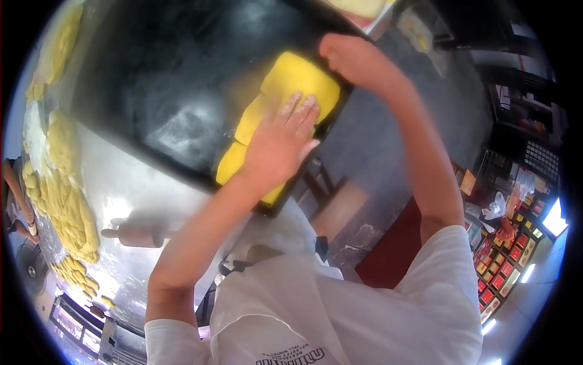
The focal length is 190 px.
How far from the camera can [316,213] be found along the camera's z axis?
27.34 inches

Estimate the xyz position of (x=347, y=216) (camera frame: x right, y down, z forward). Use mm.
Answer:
(235, 154, 708)

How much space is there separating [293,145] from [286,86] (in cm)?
11.0

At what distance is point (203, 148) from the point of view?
321 mm

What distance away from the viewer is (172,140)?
0.303 meters

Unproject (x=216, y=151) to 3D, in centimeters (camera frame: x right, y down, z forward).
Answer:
(-13.4, -4.9, 33.0)

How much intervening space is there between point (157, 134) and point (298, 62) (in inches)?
11.78

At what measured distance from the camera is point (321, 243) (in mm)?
417

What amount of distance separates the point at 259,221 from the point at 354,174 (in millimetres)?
1329

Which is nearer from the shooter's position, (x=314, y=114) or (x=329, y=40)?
(x=329, y=40)

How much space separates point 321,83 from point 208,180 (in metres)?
0.286

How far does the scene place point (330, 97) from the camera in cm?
32.2

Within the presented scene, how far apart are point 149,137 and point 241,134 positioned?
19.4cm

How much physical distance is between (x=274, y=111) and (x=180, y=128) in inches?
7.03

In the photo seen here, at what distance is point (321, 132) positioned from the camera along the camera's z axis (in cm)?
34.6

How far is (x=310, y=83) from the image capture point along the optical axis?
12.06 inches

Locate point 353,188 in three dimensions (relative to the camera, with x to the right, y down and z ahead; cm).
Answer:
(24.4, 4.0, 66.8)

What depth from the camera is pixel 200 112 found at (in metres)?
0.295

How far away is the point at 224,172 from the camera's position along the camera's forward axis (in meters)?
0.338
